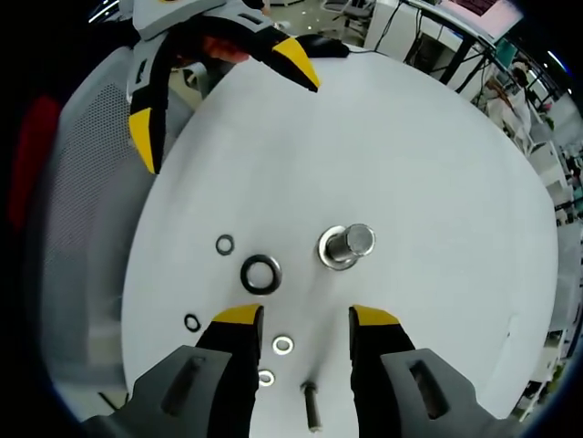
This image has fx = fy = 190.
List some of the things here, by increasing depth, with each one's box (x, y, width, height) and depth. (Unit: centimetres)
- metal bolt: [326, 224, 49, 38], 10.1 cm
- silver metal washer: [259, 370, 16, 17], 13.5 cm
- silver metal washer: [272, 335, 22, 21], 14.5 cm
- silver metal washer: [317, 225, 41, 46], 15.0 cm
- black rubber ring: [240, 255, 42, 41], 15.8 cm

